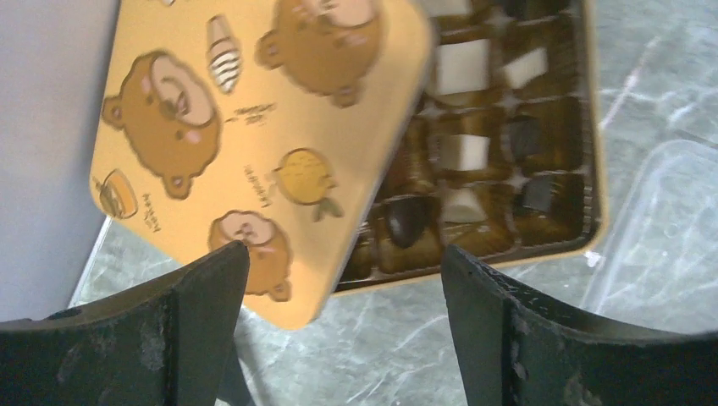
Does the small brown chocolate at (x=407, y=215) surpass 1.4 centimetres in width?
yep
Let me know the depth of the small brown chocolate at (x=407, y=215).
around 21.2 centimetres
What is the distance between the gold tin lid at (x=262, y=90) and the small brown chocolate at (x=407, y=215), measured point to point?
around 10.4 centimetres
